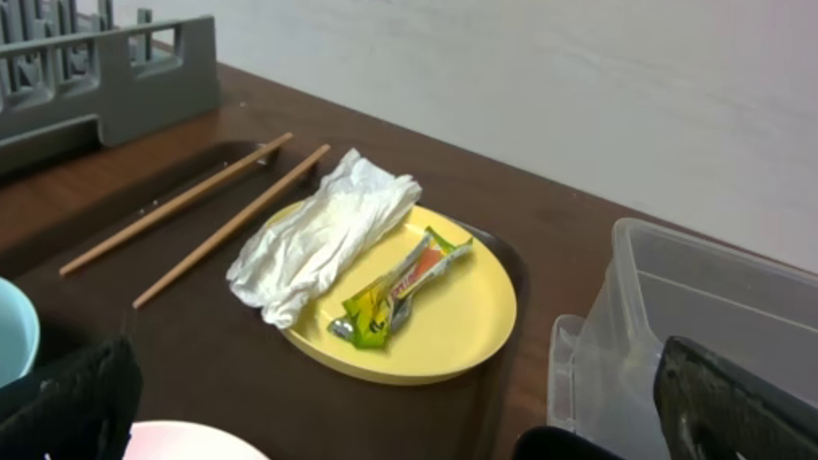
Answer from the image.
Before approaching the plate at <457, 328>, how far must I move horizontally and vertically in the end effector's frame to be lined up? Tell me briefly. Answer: Go 43 millimetres to the right and 158 millimetres down.
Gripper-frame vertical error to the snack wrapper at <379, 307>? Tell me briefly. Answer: The gripper should go 136 millimetres down.
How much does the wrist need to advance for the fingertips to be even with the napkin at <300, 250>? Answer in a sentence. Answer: The approach depth from the fingertips to the napkin at <300, 250> is about 234 millimetres.
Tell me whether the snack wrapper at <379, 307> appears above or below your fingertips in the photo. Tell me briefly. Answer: In the photo, the snack wrapper at <379, 307> is above the fingertips.
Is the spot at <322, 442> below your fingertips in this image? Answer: Yes.
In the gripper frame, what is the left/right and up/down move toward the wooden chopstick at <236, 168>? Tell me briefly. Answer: Shift 133 millimetres to the left and 97 millimetres down.
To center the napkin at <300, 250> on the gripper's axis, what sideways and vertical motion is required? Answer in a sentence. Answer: The gripper should go 62 millimetres to the left and 114 millimetres down.
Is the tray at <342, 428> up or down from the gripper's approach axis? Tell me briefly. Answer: The gripper should go down.
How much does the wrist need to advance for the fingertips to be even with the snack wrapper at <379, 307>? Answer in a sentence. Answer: The approach depth from the fingertips to the snack wrapper at <379, 307> is about 202 millimetres.
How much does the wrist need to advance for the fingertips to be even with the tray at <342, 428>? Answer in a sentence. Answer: The approach depth from the fingertips to the tray at <342, 428> is about 123 millimetres.
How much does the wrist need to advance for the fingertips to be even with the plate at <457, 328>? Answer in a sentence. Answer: The approach depth from the fingertips to the plate at <457, 328> is about 208 millimetres.
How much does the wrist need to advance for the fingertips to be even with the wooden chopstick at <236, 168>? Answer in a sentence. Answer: The approach depth from the fingertips to the wooden chopstick at <236, 168> is about 338 millimetres.
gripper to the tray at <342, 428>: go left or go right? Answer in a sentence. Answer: From the hand's current position, the tray at <342, 428> is to the left.
